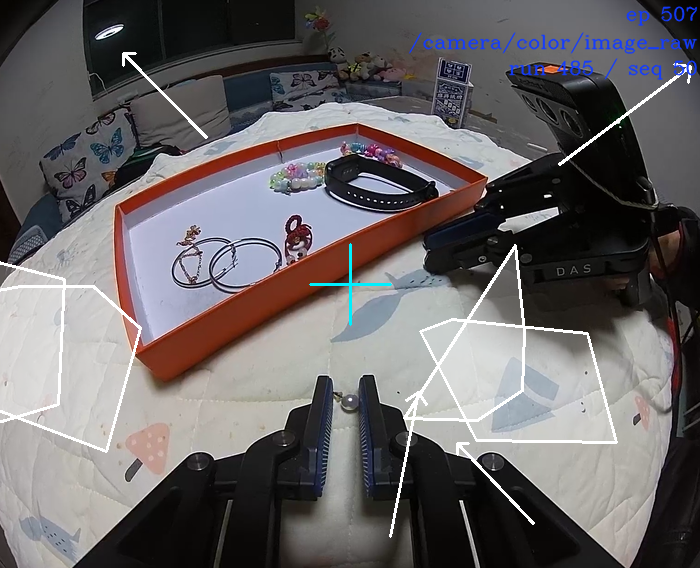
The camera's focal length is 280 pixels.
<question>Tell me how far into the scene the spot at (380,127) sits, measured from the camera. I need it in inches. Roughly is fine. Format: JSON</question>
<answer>{"answer_in": 15}</answer>
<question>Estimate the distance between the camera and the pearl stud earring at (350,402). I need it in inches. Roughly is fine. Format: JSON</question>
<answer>{"answer_in": 5}</answer>
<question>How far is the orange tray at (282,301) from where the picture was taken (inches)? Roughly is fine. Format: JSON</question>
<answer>{"answer_in": 6}</answer>
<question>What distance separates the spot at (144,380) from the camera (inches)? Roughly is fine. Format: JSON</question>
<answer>{"answer_in": 5}</answer>
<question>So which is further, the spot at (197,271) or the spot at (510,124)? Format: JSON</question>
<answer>{"answer": "spot at (510,124)"}</answer>
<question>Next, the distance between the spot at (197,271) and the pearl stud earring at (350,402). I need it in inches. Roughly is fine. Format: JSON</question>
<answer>{"answer_in": 5}</answer>
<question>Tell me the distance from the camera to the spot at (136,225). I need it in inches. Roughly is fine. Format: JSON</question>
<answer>{"answer_in": 8}</answer>
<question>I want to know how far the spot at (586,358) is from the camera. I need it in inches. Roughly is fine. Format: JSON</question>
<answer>{"answer_in": 5}</answer>
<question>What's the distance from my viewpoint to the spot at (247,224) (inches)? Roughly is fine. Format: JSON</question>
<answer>{"answer_in": 8}</answer>
